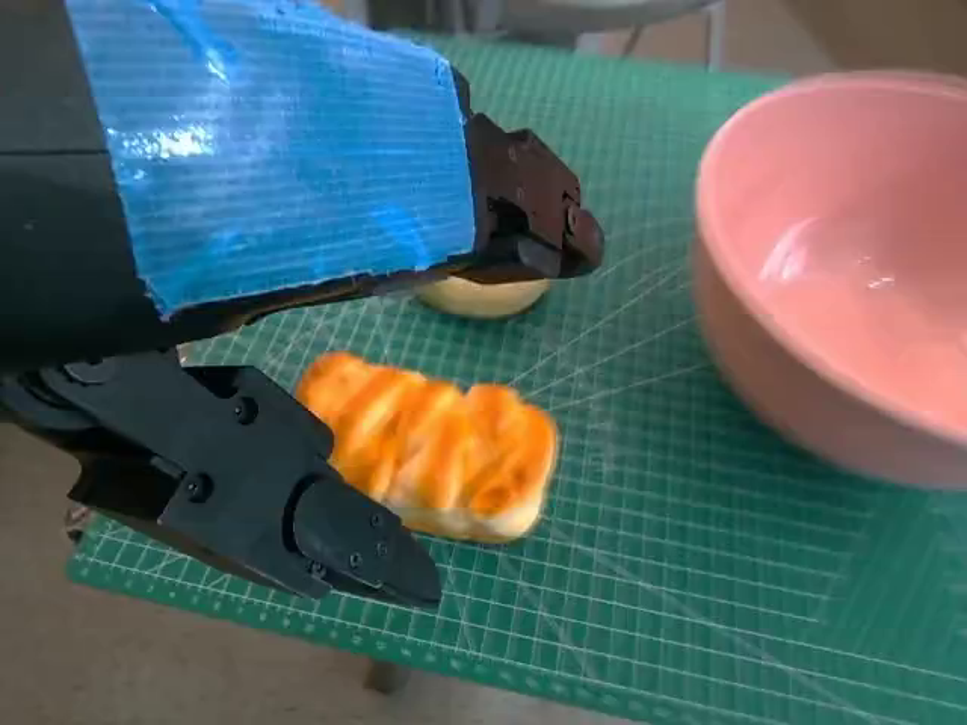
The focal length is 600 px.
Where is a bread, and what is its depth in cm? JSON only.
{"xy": [455, 295], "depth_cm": 29.5}
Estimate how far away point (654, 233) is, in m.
0.35
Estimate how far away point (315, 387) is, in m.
0.24
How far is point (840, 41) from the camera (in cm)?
163.8
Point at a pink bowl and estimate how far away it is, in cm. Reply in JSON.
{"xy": [831, 249], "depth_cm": 30.6}
